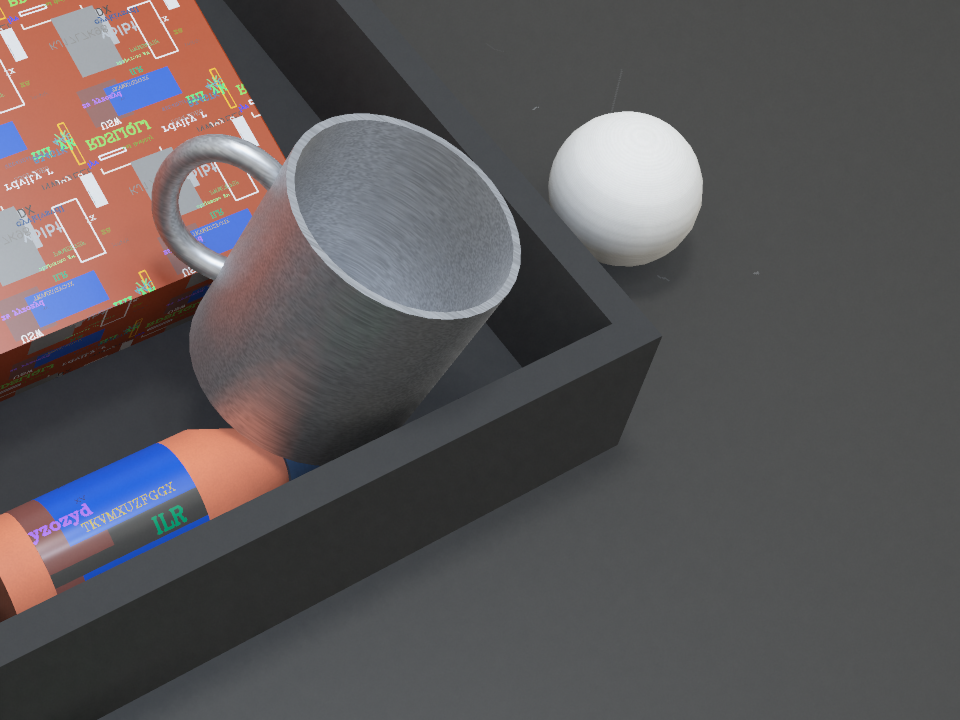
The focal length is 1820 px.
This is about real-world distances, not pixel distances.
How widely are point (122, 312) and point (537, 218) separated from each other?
0.164 meters

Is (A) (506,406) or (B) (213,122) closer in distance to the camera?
(A) (506,406)

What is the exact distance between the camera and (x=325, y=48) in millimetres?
791

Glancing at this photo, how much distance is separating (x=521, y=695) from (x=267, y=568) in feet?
0.365

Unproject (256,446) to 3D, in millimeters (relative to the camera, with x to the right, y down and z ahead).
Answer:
(-82, 32, 667)

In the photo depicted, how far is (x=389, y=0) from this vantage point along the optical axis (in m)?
0.881

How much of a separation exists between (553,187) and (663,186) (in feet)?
0.160

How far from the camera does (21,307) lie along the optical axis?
0.659 metres

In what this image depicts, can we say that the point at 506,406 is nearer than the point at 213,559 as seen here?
No

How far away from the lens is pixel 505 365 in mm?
758

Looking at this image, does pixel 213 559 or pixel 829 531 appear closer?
pixel 213 559

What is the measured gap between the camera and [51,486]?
68.8cm

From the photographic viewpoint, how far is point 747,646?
2.300 feet

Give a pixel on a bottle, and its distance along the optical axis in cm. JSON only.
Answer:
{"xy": [129, 510], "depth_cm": 63.5}

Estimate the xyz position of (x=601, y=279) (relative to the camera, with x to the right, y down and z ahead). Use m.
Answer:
(0.047, -0.031, 0.699)

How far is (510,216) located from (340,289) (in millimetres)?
83

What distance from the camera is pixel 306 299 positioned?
608 millimetres

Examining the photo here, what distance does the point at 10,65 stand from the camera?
0.692 metres
